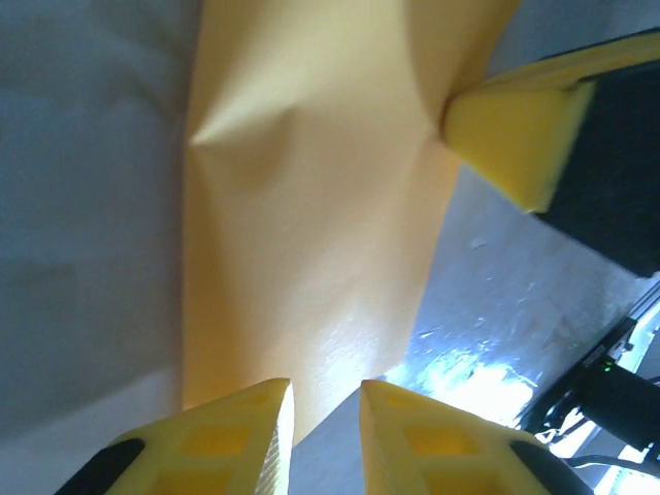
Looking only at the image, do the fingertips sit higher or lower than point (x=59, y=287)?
Lower

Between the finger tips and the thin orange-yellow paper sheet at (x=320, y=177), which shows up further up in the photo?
The thin orange-yellow paper sheet at (x=320, y=177)

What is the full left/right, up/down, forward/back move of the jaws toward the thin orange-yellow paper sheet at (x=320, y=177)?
Left 0.2 cm, then up 4.3 cm, then forward 3.2 cm

